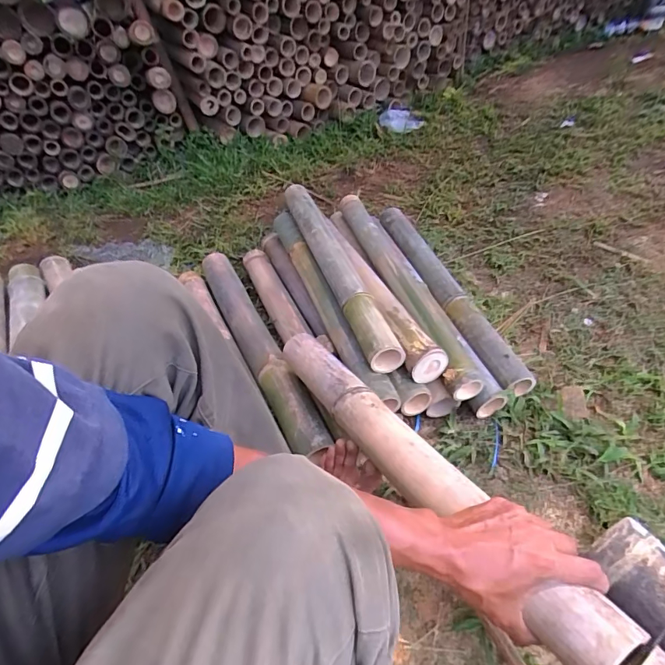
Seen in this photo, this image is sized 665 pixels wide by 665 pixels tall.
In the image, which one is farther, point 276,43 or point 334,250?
point 276,43

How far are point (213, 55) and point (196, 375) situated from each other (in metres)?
1.611

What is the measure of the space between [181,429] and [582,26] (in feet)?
9.279

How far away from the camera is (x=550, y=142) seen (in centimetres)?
155.3

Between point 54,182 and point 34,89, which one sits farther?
point 54,182

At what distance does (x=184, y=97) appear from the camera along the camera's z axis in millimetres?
1759

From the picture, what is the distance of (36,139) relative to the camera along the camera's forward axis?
1519 mm

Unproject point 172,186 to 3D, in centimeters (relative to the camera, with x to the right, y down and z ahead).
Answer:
(-57.0, -52.0, 159.7)

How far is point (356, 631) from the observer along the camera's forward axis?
0.246m

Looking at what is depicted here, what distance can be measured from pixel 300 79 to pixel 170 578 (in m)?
1.883

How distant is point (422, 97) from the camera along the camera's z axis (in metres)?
1.895

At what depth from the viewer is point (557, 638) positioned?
0.386m

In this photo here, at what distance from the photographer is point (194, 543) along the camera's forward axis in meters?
0.253

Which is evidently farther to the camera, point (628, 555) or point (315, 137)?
point (315, 137)

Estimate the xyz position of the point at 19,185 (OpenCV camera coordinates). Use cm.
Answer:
(-108.0, -50.6, 154.4)

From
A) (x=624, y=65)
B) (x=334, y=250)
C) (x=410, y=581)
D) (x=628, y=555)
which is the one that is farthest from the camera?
(x=624, y=65)

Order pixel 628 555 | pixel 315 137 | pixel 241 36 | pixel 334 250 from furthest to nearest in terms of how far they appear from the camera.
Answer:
pixel 315 137 → pixel 241 36 → pixel 334 250 → pixel 628 555

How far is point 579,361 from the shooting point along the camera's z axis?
854 mm

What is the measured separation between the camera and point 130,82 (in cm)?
159.5

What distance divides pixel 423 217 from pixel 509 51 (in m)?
1.434

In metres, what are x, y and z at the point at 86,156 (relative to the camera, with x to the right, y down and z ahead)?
(-0.887, -0.635, 1.613)

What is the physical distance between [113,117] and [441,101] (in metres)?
1.274

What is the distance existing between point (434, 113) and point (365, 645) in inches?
78.41
